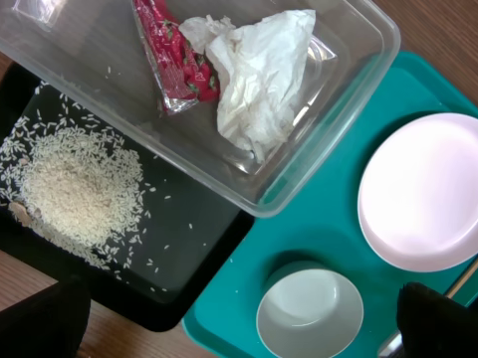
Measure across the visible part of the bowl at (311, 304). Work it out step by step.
True size ≈ 11.9 cm
Edges: (258, 309), (362, 309)
Size in pixels = 362 - 258 = 104 px
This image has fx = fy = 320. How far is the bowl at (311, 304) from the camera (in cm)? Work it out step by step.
Depth = focal length × true size / size in pixels = 320 × 11.9 / 104 = 36.6 cm
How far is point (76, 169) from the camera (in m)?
0.35
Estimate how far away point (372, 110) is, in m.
0.36
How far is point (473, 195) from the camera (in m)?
0.39
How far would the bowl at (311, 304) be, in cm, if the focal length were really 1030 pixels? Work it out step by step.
Depth = focal length × true size / size in pixels = 1030 × 11.9 / 104 = 117.9 cm
